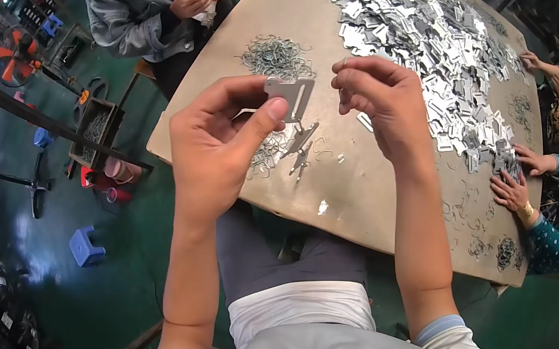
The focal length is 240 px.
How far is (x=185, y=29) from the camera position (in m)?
0.55

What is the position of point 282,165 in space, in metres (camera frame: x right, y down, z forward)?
(0.006, -0.019, 0.485)

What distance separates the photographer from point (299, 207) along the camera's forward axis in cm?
47.2

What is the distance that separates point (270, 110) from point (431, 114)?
19.23 inches

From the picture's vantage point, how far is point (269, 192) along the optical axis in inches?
18.94

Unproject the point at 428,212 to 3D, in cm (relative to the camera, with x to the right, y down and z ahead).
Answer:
(17.1, 4.6, 23.1)

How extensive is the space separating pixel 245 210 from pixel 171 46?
55.3cm

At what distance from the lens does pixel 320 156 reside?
0.49m

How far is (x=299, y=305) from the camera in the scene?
0.41 m

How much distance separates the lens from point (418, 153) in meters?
0.20

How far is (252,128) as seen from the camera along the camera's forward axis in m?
0.18

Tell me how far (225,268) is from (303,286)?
0.20 metres

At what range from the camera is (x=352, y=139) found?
490 mm

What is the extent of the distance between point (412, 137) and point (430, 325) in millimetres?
246

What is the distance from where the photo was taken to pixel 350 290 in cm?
46.2

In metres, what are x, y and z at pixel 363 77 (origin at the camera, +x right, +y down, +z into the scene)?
(0.077, -0.090, 0.194)
